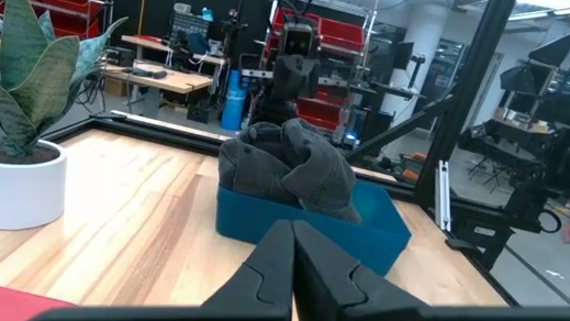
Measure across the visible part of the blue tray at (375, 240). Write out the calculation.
Physical span ≈ 24.6 cm
Edges: (219, 190), (409, 237)
Span in the image = √((409 − 219)² + (237 − 190)²) = 196 px
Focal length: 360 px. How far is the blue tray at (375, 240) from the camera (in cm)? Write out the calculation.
Distance = focal length × physical span ÷ span in the image = 360 × 24.6 ÷ 196 = 45.2 cm
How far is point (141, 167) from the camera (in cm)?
63.0
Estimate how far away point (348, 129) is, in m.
4.418
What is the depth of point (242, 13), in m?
4.611
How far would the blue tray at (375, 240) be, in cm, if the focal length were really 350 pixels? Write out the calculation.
Distance = focal length × physical span ÷ span in the image = 350 × 24.6 ÷ 196 = 43.9 cm
